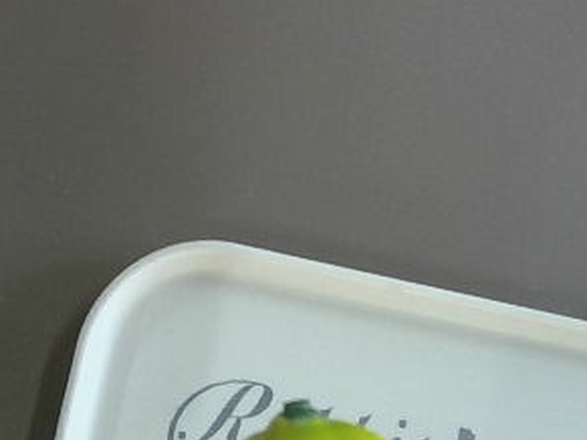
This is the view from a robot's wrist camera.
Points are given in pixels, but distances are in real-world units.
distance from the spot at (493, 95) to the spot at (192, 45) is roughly 94 mm
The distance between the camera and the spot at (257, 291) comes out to 265 mm.
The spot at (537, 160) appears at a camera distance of 293 mm.
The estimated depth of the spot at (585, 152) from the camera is 298 mm.
